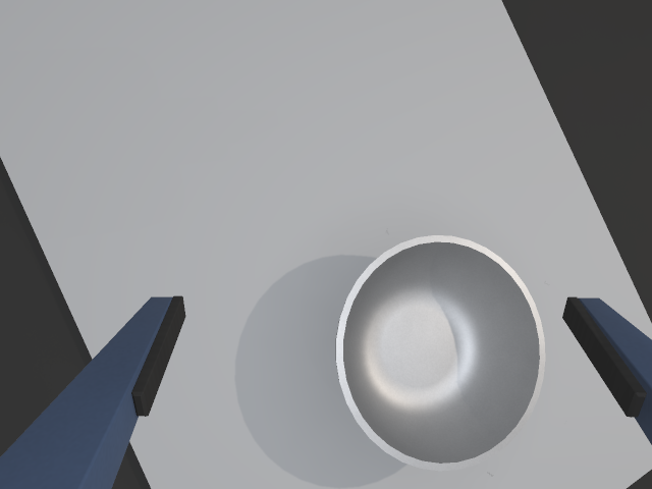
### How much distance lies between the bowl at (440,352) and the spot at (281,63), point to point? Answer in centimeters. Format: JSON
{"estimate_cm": 15.8}

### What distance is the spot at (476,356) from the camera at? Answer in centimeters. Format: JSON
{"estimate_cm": 26.1}

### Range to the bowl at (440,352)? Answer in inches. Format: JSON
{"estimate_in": 10.2}

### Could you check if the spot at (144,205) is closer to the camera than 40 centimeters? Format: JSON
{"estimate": true}

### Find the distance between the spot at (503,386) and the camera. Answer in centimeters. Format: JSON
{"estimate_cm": 25.0}

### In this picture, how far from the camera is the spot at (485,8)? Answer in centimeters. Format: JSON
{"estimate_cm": 29.7}

